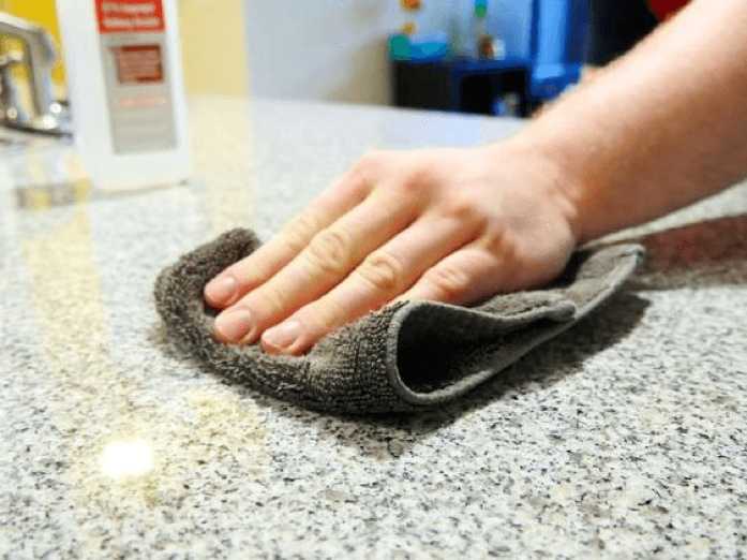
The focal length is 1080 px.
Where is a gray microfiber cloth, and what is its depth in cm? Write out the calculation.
Position in the image: (390, 336)
Edge pixels: (184, 344), (635, 267)
Span in pixels = √((635 − 184)² + (344 − 267)²) = 458 px
Actual span ≈ 21.0 cm
Distance from the camera = focal length × actual span ÷ span in pixels = 1080 × 21.0 ÷ 458 = 49.5 cm
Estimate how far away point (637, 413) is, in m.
0.480
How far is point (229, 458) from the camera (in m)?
0.451
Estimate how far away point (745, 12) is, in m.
0.617
